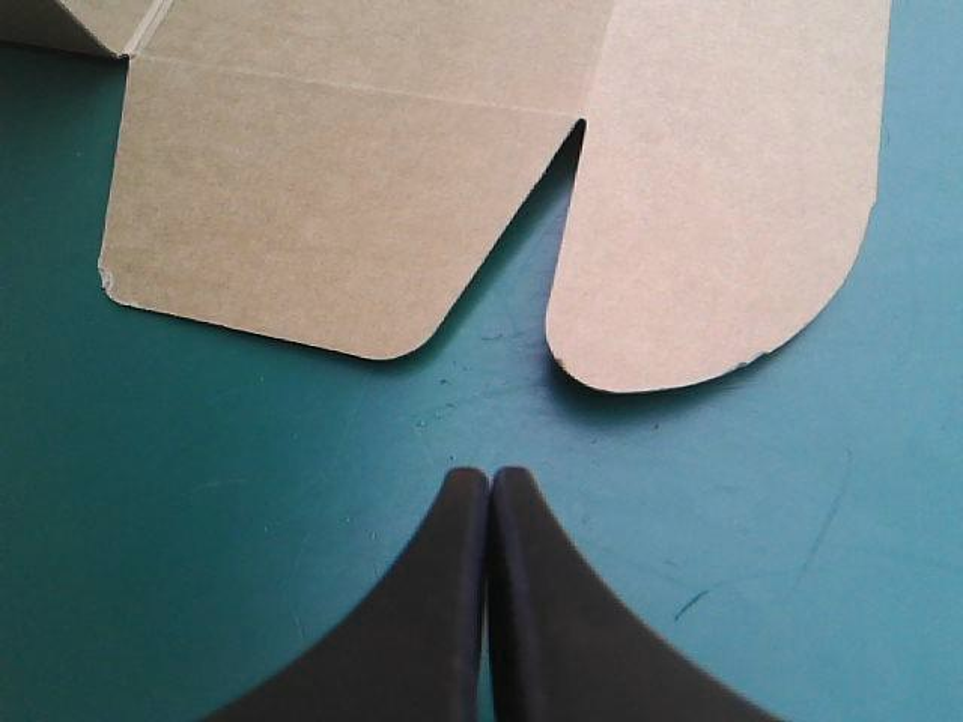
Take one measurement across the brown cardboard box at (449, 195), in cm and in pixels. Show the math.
Real span ≈ 26.3 cm
Opposite edges: (112, 195), (873, 195)
Apparent span = 873 − 112 = 761 px
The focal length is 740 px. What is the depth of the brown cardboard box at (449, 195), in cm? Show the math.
Distance from the camera = focal length × real span ÷ apparent span = 740 × 26.3 ÷ 761 = 25.6 cm
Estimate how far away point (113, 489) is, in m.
0.23
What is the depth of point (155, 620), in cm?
21.3
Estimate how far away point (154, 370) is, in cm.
24.4
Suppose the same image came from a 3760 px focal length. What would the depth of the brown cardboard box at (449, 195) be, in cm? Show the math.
Distance from the camera = focal length × real span ÷ apparent span = 3760 × 26.3 ÷ 761 = 129.9 cm
